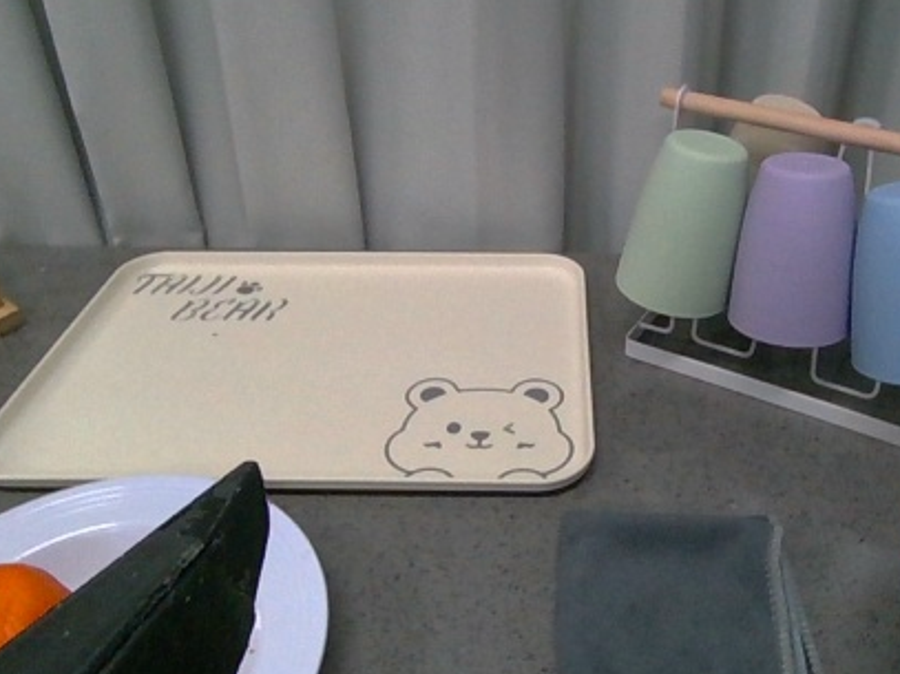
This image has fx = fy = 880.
[request] quick one: does the grey cloth at (684, 641) move right or left to get to the plate at (69, 531)?
[reply] left
[request] In the image, should the grey cloth at (684, 641) move up or down to reach the plate at (69, 531)?
[reply] up
